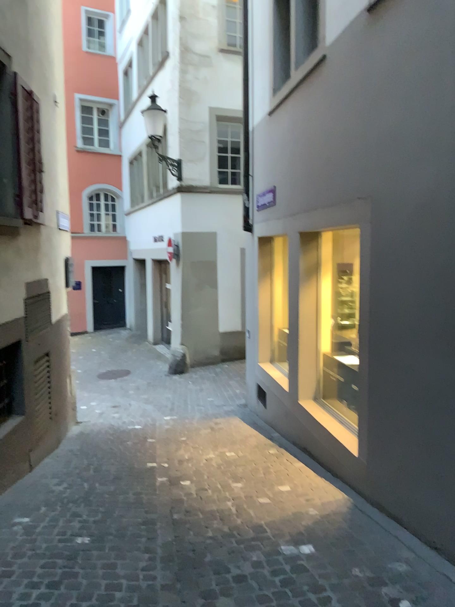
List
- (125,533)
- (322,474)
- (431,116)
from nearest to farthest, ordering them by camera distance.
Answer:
1. (431,116)
2. (125,533)
3. (322,474)

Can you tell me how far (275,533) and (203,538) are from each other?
44 centimetres

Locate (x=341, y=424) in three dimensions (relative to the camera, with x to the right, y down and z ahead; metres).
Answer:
(0.99, 1.10, 4.35)

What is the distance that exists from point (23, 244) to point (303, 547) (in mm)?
3179

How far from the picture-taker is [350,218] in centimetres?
391

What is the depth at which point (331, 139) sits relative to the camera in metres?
4.08

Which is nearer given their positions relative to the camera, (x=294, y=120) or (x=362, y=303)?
(x=362, y=303)

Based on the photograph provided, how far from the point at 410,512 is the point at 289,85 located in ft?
12.6

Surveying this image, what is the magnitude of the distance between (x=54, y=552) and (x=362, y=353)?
2.31 meters

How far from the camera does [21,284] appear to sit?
4.27 meters

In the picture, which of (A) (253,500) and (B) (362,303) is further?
(A) (253,500)

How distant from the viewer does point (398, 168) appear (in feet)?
10.0

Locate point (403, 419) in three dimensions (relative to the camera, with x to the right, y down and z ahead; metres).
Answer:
(1.07, 0.75, 3.06)

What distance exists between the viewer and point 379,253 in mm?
3342

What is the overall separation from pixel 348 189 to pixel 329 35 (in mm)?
1283

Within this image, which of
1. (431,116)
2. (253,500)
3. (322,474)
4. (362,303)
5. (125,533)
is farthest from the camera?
(322,474)

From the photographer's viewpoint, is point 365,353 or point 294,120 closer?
point 365,353

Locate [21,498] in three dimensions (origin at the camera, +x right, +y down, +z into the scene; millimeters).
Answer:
(-1527, 1496, 3754)

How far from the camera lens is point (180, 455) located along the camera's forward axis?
15.9ft

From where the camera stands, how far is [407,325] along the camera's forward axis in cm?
301

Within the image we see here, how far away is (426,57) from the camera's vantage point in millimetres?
2736

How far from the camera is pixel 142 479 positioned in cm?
425

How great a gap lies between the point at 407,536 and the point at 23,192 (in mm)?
3952
